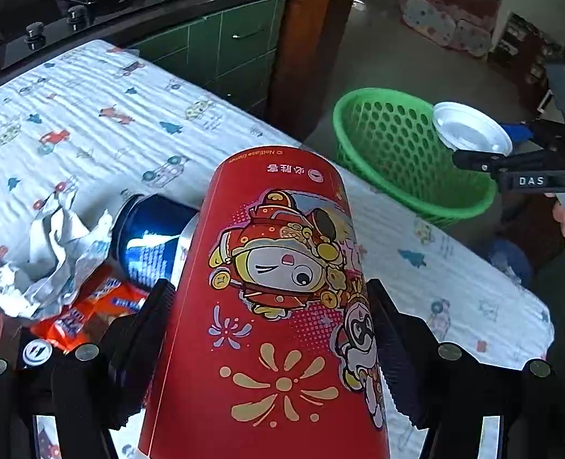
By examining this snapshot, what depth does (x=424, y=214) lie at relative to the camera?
384 mm

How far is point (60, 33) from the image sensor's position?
487 millimetres

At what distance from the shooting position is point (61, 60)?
40.3 centimetres

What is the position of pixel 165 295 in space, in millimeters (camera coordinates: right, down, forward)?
(-38, 22, 104)

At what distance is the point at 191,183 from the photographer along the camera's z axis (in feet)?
1.011

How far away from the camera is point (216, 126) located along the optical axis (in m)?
0.361

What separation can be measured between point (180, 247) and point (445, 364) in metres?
0.163

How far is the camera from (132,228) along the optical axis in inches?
7.84

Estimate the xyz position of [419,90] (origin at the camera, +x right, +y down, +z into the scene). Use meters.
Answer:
(1.038, -1.015, 2.219)

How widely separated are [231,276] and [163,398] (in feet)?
0.131

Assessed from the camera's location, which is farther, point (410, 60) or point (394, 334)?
point (410, 60)

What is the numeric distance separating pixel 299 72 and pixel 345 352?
1245mm

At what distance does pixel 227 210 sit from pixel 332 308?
1.90 inches

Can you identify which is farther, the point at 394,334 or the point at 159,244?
the point at 159,244

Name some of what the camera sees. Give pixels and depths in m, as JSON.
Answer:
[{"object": "lid", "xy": [471, 132], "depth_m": 0.311}, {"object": "big red paper cup", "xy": [272, 310], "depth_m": 0.087}, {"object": "blue-silver can", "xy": [152, 239], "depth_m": 0.198}, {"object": "basket", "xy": [397, 150], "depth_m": 0.602}]

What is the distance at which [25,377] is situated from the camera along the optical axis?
2.51 inches

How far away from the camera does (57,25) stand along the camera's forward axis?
1.669 ft

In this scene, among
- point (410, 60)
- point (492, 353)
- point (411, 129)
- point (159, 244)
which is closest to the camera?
point (159, 244)
